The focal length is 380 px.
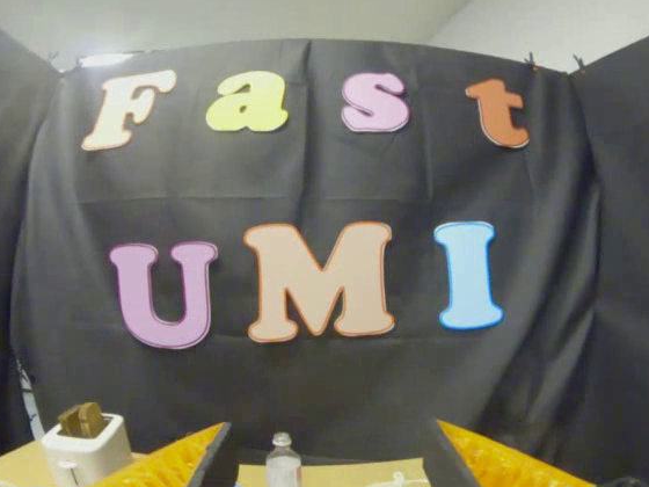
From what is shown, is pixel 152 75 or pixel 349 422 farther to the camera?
pixel 152 75

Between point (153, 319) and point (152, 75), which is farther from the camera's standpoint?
point (152, 75)

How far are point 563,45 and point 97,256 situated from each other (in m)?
1.95

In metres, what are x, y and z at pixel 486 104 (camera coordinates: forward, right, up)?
(1.077, 0.513, 0.527)

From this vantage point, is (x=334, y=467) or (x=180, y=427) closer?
(x=334, y=467)

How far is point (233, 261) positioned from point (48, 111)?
3.350 feet

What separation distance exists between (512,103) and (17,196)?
1.67 meters

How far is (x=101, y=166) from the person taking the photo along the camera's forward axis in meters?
1.00

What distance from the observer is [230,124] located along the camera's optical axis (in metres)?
1.04

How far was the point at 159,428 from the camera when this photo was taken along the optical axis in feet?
2.71

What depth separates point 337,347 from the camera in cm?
88.5

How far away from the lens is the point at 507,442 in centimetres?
80.0

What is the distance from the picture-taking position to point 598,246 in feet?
3.01

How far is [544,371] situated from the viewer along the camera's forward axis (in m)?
0.84

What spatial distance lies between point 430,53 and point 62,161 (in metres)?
1.29

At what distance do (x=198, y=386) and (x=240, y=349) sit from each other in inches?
6.34

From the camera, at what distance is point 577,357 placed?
833mm

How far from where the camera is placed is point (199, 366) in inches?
34.22

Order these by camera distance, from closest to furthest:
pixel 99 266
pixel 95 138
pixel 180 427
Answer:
pixel 180 427 → pixel 99 266 → pixel 95 138

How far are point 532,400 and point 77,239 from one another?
137.5cm

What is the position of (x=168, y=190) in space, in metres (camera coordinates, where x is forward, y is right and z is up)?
(0.980, -0.428, 0.174)

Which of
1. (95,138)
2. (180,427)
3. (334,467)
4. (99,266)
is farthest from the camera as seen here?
(95,138)

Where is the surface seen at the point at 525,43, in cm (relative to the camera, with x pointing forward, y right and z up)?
(143.3, 96.8, 117.0)
